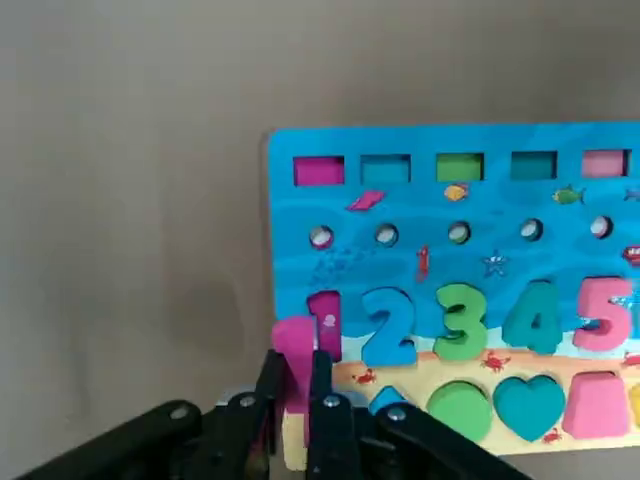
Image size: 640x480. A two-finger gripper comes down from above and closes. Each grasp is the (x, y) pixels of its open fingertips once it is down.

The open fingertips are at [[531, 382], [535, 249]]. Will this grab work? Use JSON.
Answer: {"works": true}

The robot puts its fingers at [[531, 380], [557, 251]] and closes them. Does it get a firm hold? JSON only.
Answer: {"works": true}

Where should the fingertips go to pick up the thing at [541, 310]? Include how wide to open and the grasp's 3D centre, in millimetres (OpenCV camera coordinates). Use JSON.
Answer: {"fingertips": [[530, 249], [537, 383]], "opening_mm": 78, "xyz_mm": [119, 41, 216]}

